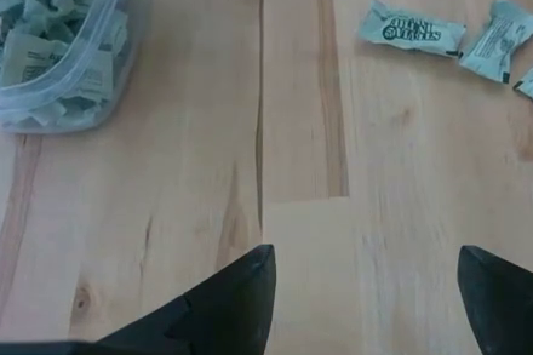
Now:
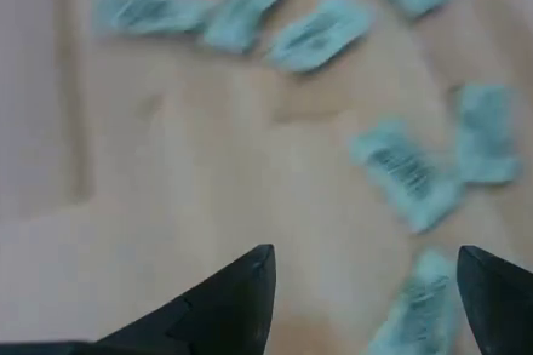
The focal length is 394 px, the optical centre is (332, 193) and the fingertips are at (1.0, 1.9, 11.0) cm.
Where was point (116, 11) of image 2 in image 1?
[379, 26]
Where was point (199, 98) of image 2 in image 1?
[449, 121]
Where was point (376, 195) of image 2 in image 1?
out of view
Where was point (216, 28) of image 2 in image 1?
[470, 56]
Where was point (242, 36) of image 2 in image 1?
[498, 68]
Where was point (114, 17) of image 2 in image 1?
[377, 32]
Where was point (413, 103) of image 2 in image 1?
out of view
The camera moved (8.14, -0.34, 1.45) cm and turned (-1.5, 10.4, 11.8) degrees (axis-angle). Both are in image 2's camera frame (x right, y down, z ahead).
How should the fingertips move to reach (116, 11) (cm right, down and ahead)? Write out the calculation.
In image 1: (379, 26)
Lens distortion: small
Without the rotation = (379, 26) rotated by (1.5, -10.4, -11.8) degrees = (271, 14)
Shift in x = 271 - 116 = 155 px
Pixels from centre = 271 - 332 = -61 px
Depth = (focal length * move right - pixels from centre * move ahead) / shift = (394 * 8.14 - (-61) * 1.45) / 155 = (3207.16 - (-88.45)) / 155 = 3295.61 / 155 = 21.3 cm
Right of the camera: about -11.8 cm
Down from the camera: about -10.0 cm
Offset = (right, down, depth) - fingertips = (-11.8, -10.0, 21.3) - (1.0, 1.9, 11.0) = (-12.8, -11.9, 10.3) cm
If I closed now, would that point be between the fingertips? no
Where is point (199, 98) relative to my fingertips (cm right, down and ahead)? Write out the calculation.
In image 1: (449, 121)
Lens distortion: small
Without the rotation = (449, 121) rotated by (1.5, -10.4, -11.8) degrees = (358, 98)
Shift in x = 358 - 199 = 159 px
Pixels from centre = 358 - 332 = 26 px
Depth = (focal length * move right - pixels from centre * move ahead) / shift = (394 * 8.14 - 26 * 1.45) / 159 = (3207.16 - 37.7) / 159 = 3169.46 / 159 = 19.9 cm
Right of the camera = (x - centre x) * depth / focal length = (199 - 332) * 19.9 / 394 = -6.7 cm
Down from the camera = (y - centre y) * depth / focal length = (98 - 193) * 19.9 / 394 = -4.8 cm
Offset = (right, down, depth) - fingertips = (-6.7, -4.8, 19.9) - (1.0, 1.9, 11.0) = (-7.7, -6.7, 8.9) cm
If I closed now, would that point be between the fingertips? no
